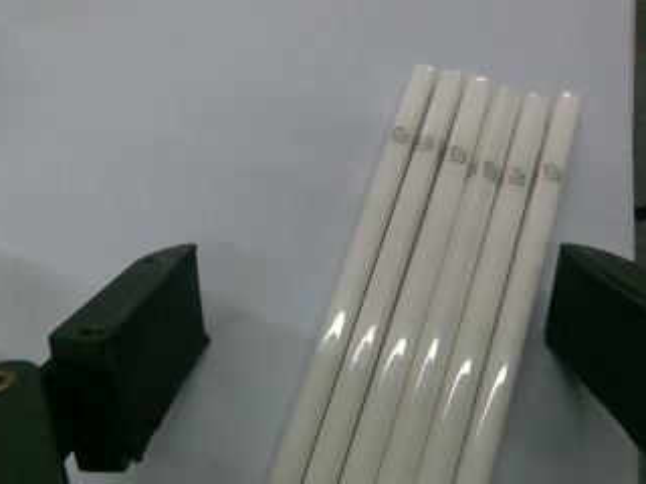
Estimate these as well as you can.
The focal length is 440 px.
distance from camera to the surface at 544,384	96mm
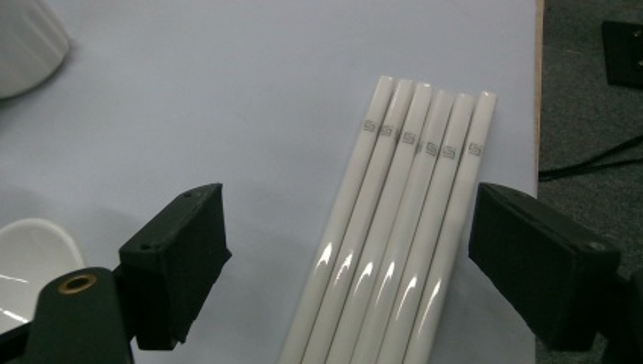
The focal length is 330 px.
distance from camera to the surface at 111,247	121mm
